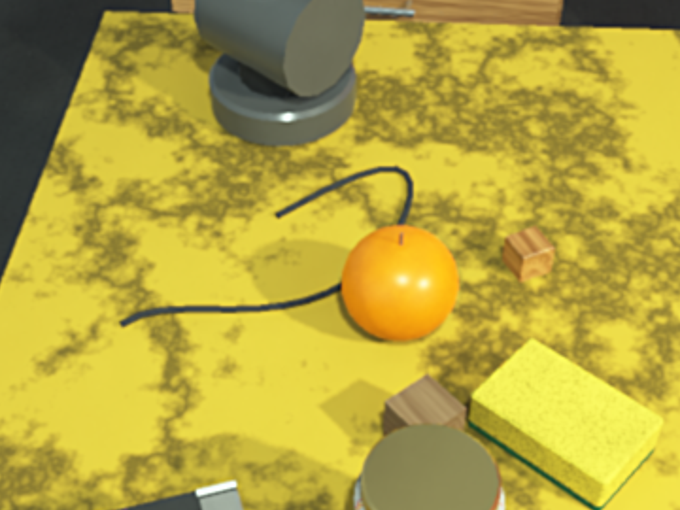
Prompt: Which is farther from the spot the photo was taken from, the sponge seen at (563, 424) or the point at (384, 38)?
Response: The point at (384, 38)

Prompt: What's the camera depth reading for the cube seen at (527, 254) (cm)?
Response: 86.1 cm

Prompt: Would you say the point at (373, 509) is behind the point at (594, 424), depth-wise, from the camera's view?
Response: No

